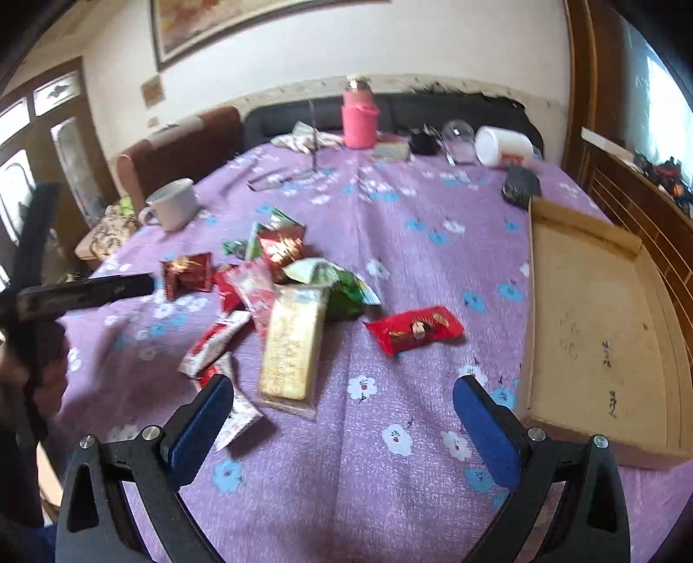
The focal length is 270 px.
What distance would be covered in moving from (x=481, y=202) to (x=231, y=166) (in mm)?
574

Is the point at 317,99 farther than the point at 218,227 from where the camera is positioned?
Yes

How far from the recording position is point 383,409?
15.4 centimetres

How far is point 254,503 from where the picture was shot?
0.114 meters

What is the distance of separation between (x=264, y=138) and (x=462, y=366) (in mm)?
1768

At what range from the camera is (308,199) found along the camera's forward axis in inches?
14.57

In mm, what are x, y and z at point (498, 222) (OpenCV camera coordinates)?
(201, -98, 290)

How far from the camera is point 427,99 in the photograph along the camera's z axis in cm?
113.0

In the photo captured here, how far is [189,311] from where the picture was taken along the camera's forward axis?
23.3cm

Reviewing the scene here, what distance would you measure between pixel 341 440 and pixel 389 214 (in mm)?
260

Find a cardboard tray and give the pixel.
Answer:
(597, 328)

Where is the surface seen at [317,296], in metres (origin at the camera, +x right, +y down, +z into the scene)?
(-0.017, -0.001, 0.182)

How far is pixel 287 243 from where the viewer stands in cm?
23.6

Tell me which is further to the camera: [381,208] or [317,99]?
[317,99]

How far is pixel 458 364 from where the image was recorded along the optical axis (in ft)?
0.560

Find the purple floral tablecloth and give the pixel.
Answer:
[390,242]

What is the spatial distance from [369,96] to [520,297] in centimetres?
54.2

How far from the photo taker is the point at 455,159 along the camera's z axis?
1.506ft

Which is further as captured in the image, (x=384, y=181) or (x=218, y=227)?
(x=384, y=181)
